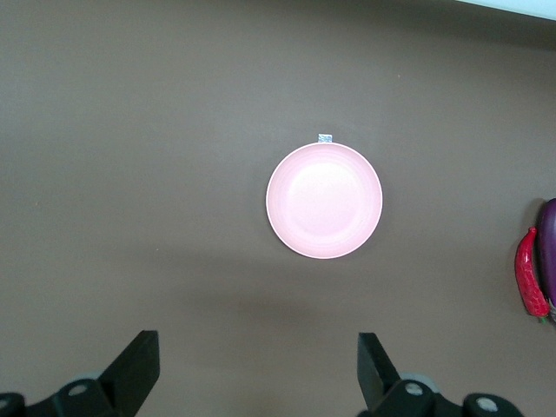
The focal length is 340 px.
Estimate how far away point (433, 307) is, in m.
0.62
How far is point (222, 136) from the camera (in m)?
0.58
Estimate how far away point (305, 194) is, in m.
0.59
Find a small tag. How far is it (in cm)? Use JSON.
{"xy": [323, 138], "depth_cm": 58.7}
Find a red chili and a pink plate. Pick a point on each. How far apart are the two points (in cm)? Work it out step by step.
Red chili: at (535, 303), depth: about 61.1 cm
Pink plate: at (325, 191), depth: about 59.0 cm
Gap in the image plane: about 43.9 cm
Depth gap = 61.1 - 59.0 = 2.1 cm
Distance = sqrt(gap in the image plane^2 + depth gap^2) = sqrt(43.9^2 + 2.1^2) = 44.0 cm
